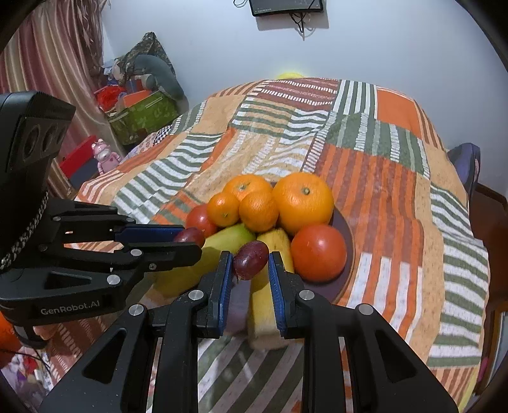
Quick check: width of the small dark purple fruit seen at column 251, row 258?
A) 0.1 in
B) 0.2 in
C) 0.3 in
D) 0.7 in
Answer:
D
Which object, the small dark purple fruit seen at column 251, row 258 or the larger orange seen at column 304, row 198, has more distance to the camera?
A) the larger orange
B) the small dark purple fruit
Answer:
A
Estimate the physical length of the small dark purple fruit seen at column 251, row 258 from the picture.
A) 1.0 in
B) 0.5 in
Answer:
A
